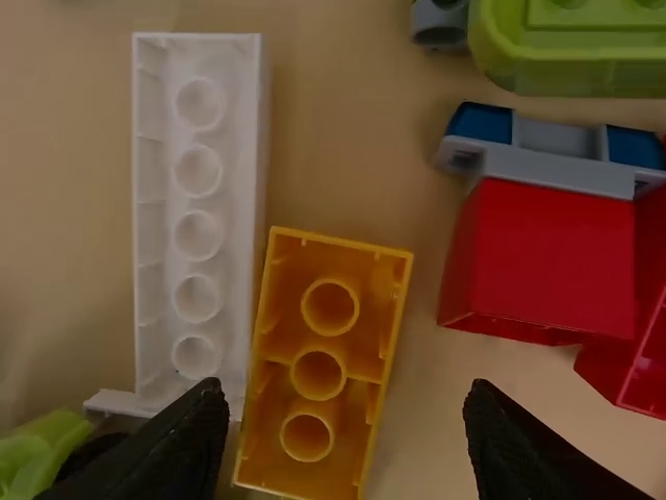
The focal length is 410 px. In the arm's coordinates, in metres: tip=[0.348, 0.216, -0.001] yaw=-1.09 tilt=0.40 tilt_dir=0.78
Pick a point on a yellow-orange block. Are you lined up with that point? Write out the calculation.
Yellow-orange block: at (331, 302)
Spot straight below the gripper: (344, 398)
Offset right in the picture ≈ -0.004 m
Offset up in the picture ≈ 0.022 m
Picture right, in the arm's axes = (cos(yaw), sin(yaw)) = (cos(-1.09), sin(-1.09)) = (0.462, -0.887)
Picture up, in the arm's axes = (-sin(yaw), cos(yaw)) = (0.887, 0.462)
Move = offset right × picture right + offset up × picture up = -0.004 × (0.462, -0.887) + 0.022 × (0.887, 0.462) = (0.018, 0.014) m
Goal = tip + move = (0.348, 0.216) + (0.018, 0.014) = (0.366, 0.230) m
Length of the move = √(0.018² + 0.014²) = 0.023 m
Lined up (within 0.02 m)? 0.023 ≥ 0.02, so no
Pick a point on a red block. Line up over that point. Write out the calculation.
Red block: at (539, 268)
Spot straight below the gripper: (344, 398)
Offset right in the picture ≈ 0.041 m
Offset up in the picture ≈ 0.033 m
Picture right, in the arm's axes = (cos(yaw), sin(yaw)) = (cos(-1.09), sin(-1.09)) = (0.462, -0.887)
Picture up, in the arm's axes = (-sin(yaw), cos(yaw)) = (0.887, 0.462)
Move = offset right × picture right + offset up × picture up = 0.041 × (0.462, -0.887) + 0.033 × (0.887, 0.462) = (0.048, -0.021) m
Goal = tip + move = (0.348, 0.216) + (0.048, -0.021) = (0.396, 0.195) m
Length of the move = √(0.048² + (-0.021)²) = 0.052 m
Lined up to begin with (within 0.02 m)? 0.052 ≥ 0.02, so no
